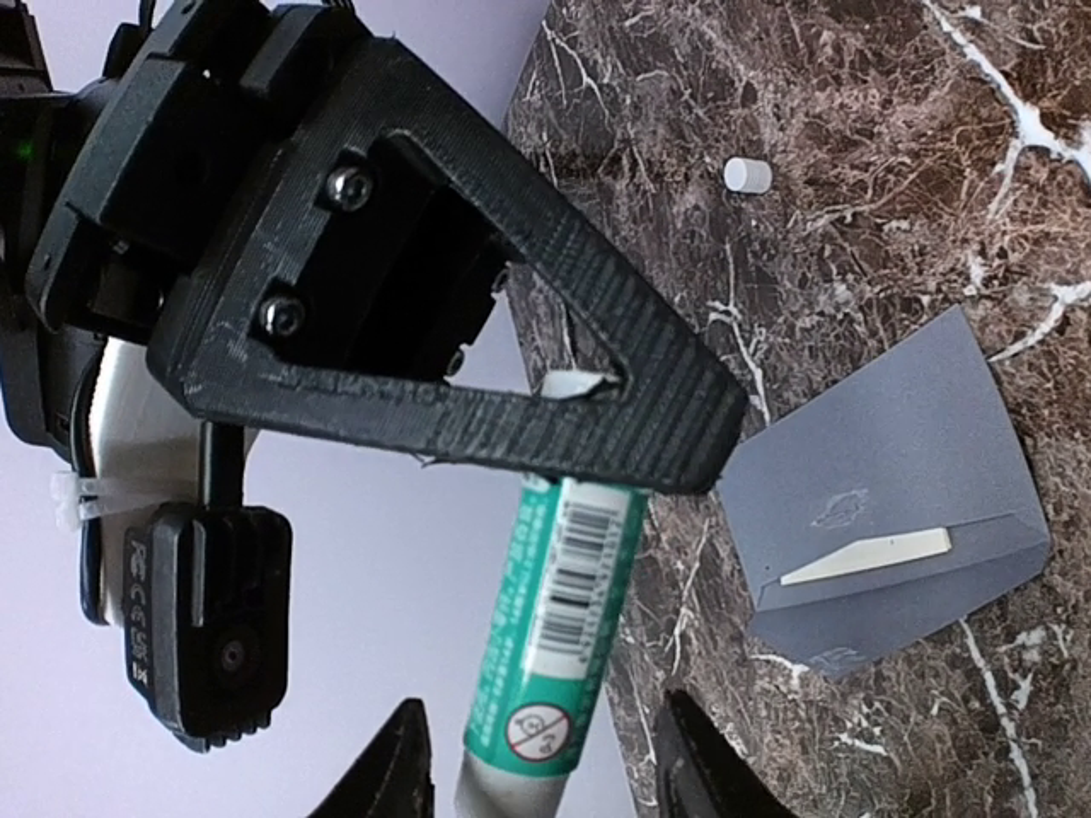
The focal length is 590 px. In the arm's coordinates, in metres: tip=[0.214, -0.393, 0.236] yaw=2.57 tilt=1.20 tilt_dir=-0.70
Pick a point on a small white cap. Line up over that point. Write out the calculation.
Small white cap: pixel (744, 174)
Spot straight below the gripper: (1058, 476)
Offset right in the picture: about -0.189 m
Offset up in the picture: about 0.118 m
Picture right, in the arm's axes = (cos(yaw), sin(yaw)) = (cos(2.57), sin(2.57)) = (-0.841, 0.541)
Picture up, in the arm's axes = (-sin(yaw), cos(yaw)) = (-0.541, -0.841)
Move = offset right * picture right + offset up * picture up = -0.189 * (-0.841, 0.541) + 0.118 * (-0.541, -0.841) = (0.095, -0.201) m
Target = tip + move = (0.214, -0.393) + (0.095, -0.201) = (0.309, -0.594) m
Distance to move = sqrt(0.095^2 + (-0.201)^2) = 0.222 m
Lined up before the move (within 0.02 m)? 0.222 >= 0.02, so no
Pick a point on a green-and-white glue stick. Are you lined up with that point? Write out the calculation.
Green-and-white glue stick: pixel (577, 529)
Spot straight below the gripper: (1058, 476)
Offset right in the picture: about 0.006 m, ignoring height (the point only appears left of the landing spot because of the viewpoint)
Offset up in the picture: about 0.042 m, ignoring height (the point only appears below the landing spot because of the viewpoint)
Picture right, in the arm's axes = (cos(yaw), sin(yaw)) = (cos(2.57), sin(2.57)) = (-0.841, 0.541)
Picture up, in the arm's axes = (-sin(yaw), cos(yaw)) = (-0.541, -0.841)
Move = offset right * picture right + offset up * picture up = 0.006 * (-0.841, 0.541) + 0.042 * (-0.541, -0.841) = (-0.028, -0.032) m
Target = tip + move = (0.214, -0.393) + (-0.028, -0.032) = (0.186, -0.425) m
Distance to move = sqrt((-0.028)^2 + (-0.032)^2) = 0.043 m
Lined up (within 0.02 m)? 0.043 >= 0.02, so no
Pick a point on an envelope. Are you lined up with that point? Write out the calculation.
Envelope: pixel (883, 506)
Spot straight below the gripper: (1058, 476)
Offset right in the picture: about -0.087 m
Offset up in the picture: about -0.046 m
Picture right, in the arm's axes = (cos(yaw), sin(yaw)) = (cos(2.57), sin(2.57)) = (-0.841, 0.541)
Picture up, in the arm's axes = (-sin(yaw), cos(yaw)) = (-0.541, -0.841)
Move = offset right * picture right + offset up * picture up = -0.087 * (-0.841, 0.541) + (-0.046) * (-0.541, -0.841) = (0.098, -0.008) m
Target = tip + move = (0.214, -0.393) + (0.098, -0.008) = (0.312, -0.401) m
Distance to move = sqrt(0.098^2 + (-0.008)^2) = 0.098 m
Lined up (within 0.02 m)? 0.098 >= 0.02, so no
